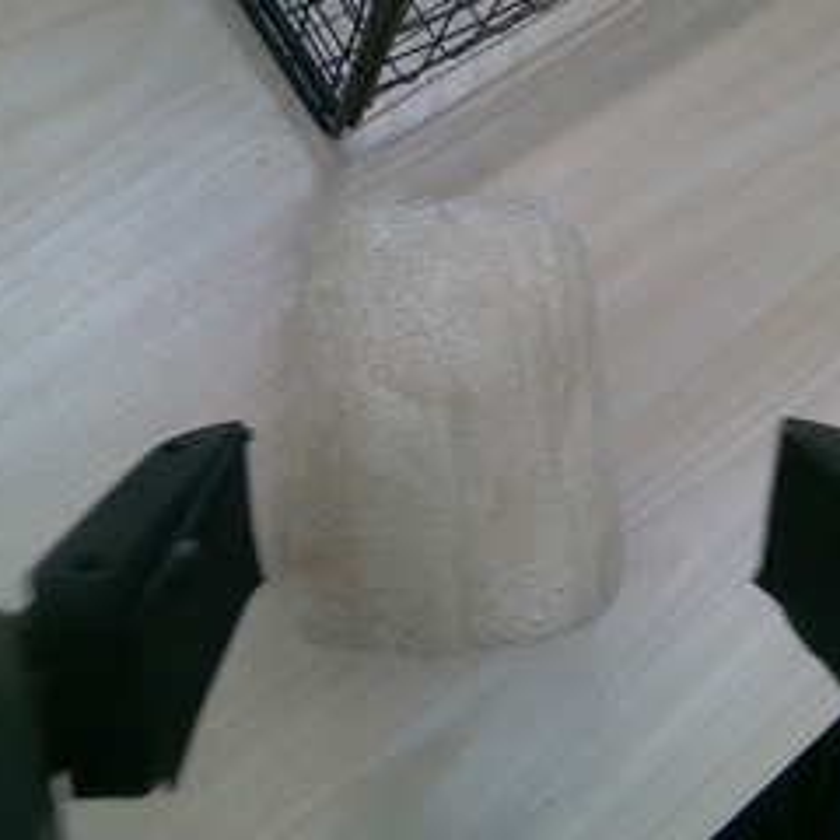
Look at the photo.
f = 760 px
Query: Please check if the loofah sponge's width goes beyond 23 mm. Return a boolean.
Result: True
